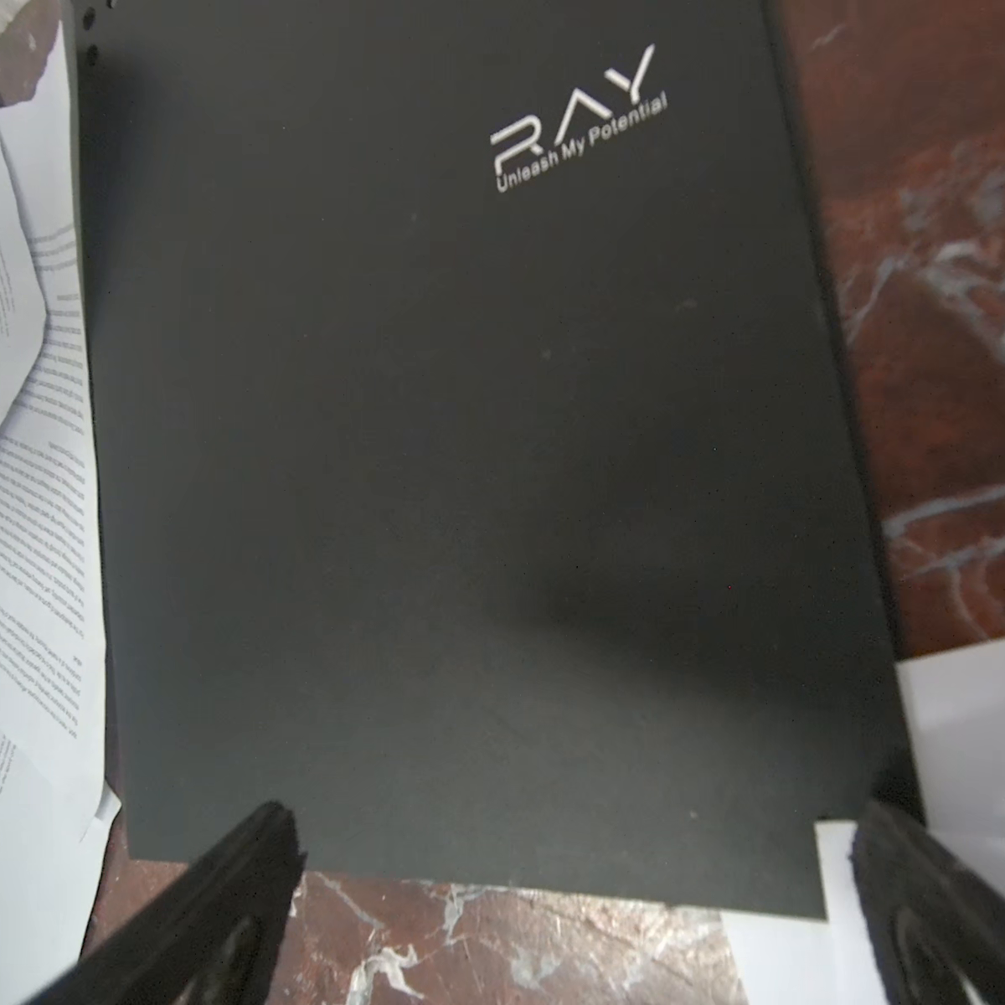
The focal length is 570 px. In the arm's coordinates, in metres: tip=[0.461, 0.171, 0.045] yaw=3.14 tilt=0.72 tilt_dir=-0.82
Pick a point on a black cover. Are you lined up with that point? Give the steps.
Black cover: at (492, 601)
Spot straight below the gripper: (634, 765)
Offset right in the image: about -0.036 m
Offset up in the image: about 0.031 m
Image right, in the arm's axes = (cos(yaw), sin(yaw)) = (cos(3.14), sin(3.14)) = (-1.000, 0.002)
Image up, in the arm's axes = (-sin(yaw), cos(yaw)) = (-0.002, -1.000)
Move = offset right * image right + offset up * image up = -0.036 * (-1.000, 0.002) + 0.031 * (-0.002, -1.000) = (0.036, -0.031) m
Goal = tip + move = (0.461, 0.171) + (0.036, -0.031) = (0.497, 0.140) m
Length of the move = sqrt(0.036^2 + (-0.031)^2) = 0.048 m
Lined up (within 0.02 m)? 0.048 >= 0.02, so no
